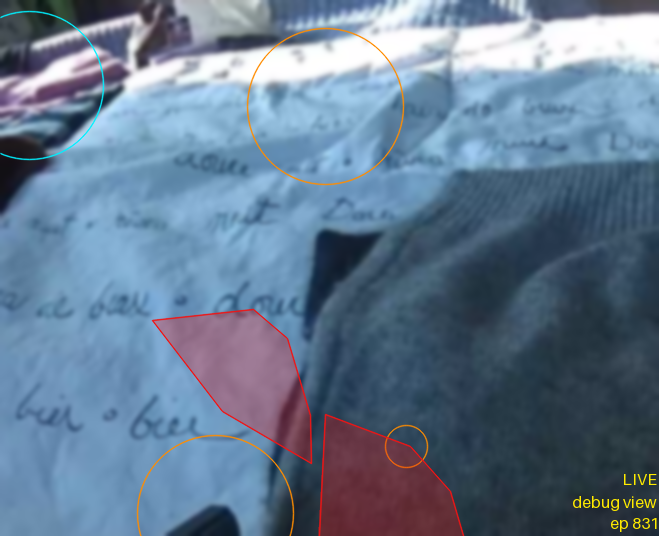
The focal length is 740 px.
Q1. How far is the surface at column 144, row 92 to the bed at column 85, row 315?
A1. Close to 33.5 centimeters.

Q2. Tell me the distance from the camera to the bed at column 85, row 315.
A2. Approximately 32.8 centimeters.

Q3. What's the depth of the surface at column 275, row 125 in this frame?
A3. 49.0 centimeters or so.

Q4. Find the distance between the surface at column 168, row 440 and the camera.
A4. Approximately 24.8 centimeters.

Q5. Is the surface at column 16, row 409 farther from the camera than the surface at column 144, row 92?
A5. Nope

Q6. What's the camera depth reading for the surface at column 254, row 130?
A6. Looks like 48.9 centimeters.

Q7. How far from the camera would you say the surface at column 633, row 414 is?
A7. Approximately 17.6 centimeters.

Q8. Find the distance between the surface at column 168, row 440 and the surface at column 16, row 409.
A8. Close to 7.9 centimeters.

